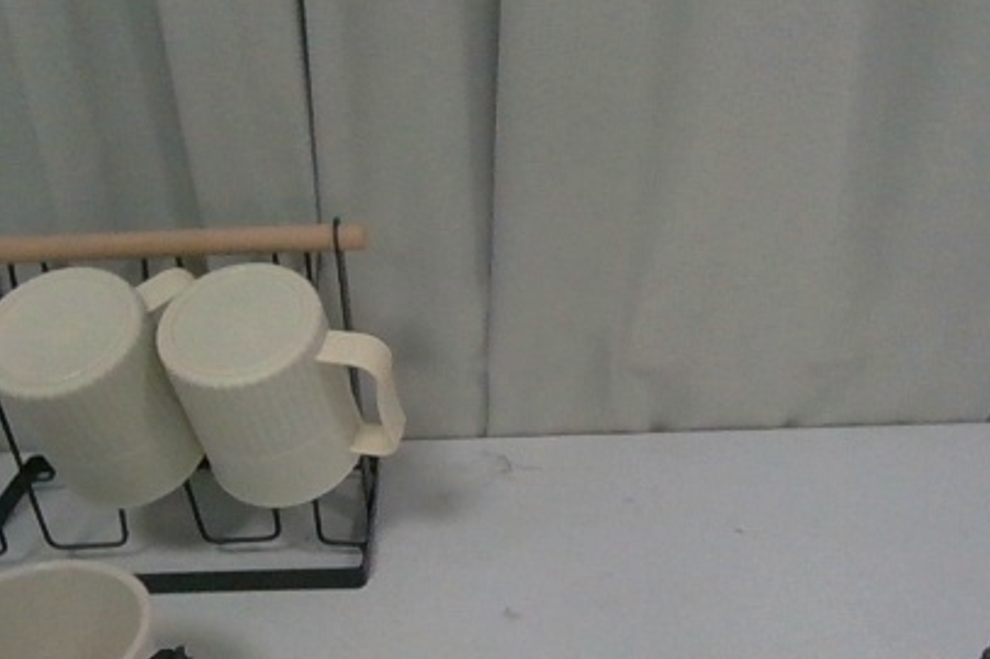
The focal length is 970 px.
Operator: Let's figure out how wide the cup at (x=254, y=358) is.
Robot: Approx. 89 mm
